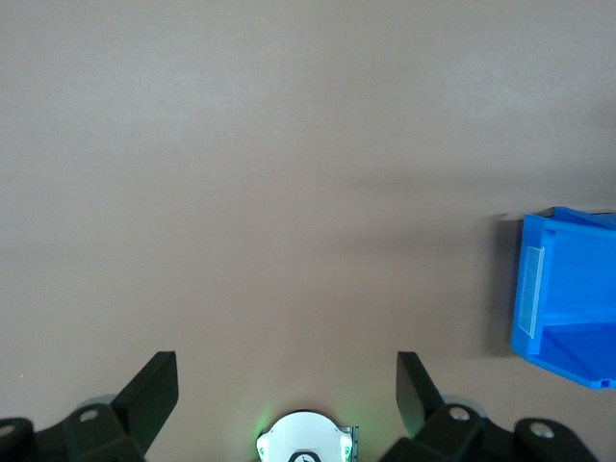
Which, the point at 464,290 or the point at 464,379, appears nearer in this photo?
the point at 464,290

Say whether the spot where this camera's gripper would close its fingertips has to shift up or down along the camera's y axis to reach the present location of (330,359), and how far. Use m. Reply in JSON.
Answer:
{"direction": "down", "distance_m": 0.169}

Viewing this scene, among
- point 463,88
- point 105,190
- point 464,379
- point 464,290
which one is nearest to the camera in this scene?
point 463,88

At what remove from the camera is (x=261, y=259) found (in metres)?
0.640

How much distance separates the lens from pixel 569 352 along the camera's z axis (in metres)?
0.612

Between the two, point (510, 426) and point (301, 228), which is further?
point (510, 426)

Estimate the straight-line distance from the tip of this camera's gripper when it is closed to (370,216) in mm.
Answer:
479

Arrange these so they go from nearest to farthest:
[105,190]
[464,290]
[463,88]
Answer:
1. [463,88]
2. [105,190]
3. [464,290]

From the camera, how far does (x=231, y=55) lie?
1.824 ft

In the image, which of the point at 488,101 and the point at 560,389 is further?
the point at 560,389

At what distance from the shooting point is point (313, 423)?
2.336 feet

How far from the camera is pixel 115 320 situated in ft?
2.198

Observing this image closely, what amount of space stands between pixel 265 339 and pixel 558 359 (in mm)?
492

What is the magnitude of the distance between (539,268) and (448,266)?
0.137 metres

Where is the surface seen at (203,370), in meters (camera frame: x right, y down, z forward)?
(-0.201, 0.253, 0.697)

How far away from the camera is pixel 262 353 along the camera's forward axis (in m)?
0.688

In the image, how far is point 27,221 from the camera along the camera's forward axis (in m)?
0.622

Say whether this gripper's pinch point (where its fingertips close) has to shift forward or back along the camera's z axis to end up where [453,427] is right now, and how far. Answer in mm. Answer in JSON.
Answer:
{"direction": "back", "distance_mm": 65}

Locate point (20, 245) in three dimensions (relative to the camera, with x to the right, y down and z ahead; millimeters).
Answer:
(-497, 18, 632)

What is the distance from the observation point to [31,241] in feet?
2.068

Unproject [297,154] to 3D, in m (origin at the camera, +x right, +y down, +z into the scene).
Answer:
(-0.021, -0.128, 0.594)

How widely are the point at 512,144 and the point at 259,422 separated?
67.8 centimetres

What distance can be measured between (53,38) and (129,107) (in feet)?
0.458

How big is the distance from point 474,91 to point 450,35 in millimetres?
90

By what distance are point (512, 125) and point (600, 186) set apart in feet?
0.606

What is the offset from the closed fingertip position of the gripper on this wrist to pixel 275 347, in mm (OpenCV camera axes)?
(-54, 145, 521)

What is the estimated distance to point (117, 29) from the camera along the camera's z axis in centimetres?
54.6
